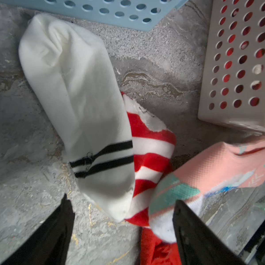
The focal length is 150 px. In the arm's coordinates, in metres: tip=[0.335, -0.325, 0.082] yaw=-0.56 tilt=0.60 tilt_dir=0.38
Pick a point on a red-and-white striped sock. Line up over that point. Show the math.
Red-and-white striped sock: at (152, 147)
Going straight down, the gripper lands at: (115, 196)
Error right in the picture ≈ 0.037 m
Error up in the picture ≈ 0.033 m
Picture right, in the arm's axes = (cos(yaw), sin(yaw)) = (cos(-0.56), sin(-0.56)) = (0.847, -0.531)
Picture up, in the arm's axes = (-sin(yaw), cos(yaw)) = (0.531, 0.847)
Move = error right * picture right + error up * picture up = 0.037 * (0.847, -0.531) + 0.033 * (0.531, 0.847) = (0.049, 0.008) m
New position = tip + move = (0.335, -0.325) + (0.049, 0.008) = (0.384, -0.317) m
Length of the move = sqrt(0.049^2 + 0.008^2) = 0.050 m
Already lined up (within 0.02 m)? 0.050 >= 0.02, so no
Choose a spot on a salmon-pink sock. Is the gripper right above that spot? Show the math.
Salmon-pink sock: at (225, 165)
Going straight down, the gripper lands at: (115, 196)
Error right in the picture ≈ 0.074 m
Error up in the picture ≈ 0.023 m
Picture right, in the arm's axes = (cos(yaw), sin(yaw)) = (cos(-0.56), sin(-0.56)) = (0.847, -0.531)
Picture up, in the arm's axes = (-sin(yaw), cos(yaw)) = (0.531, 0.847)
Move = error right * picture right + error up * picture up = 0.074 * (0.847, -0.531) + 0.023 * (0.531, 0.847) = (0.075, -0.020) m
New position = tip + move = (0.335, -0.325) + (0.075, -0.020) = (0.410, -0.345) m
Length of the move = sqrt(0.075^2 + (-0.020)^2) = 0.078 m
Lined up (within 0.02 m)? 0.078 >= 0.02, so no
